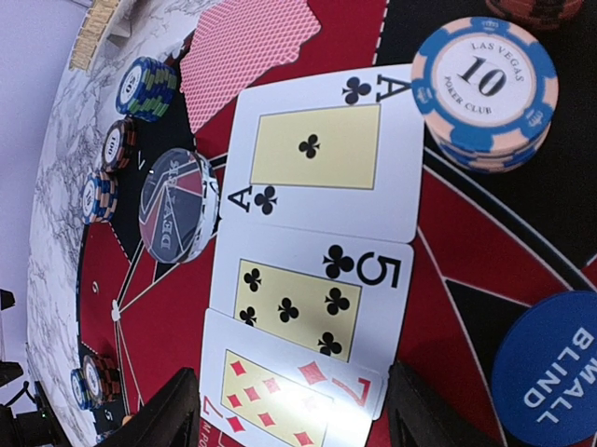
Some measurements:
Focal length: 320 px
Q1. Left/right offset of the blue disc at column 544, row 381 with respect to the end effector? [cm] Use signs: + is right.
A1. 7.1

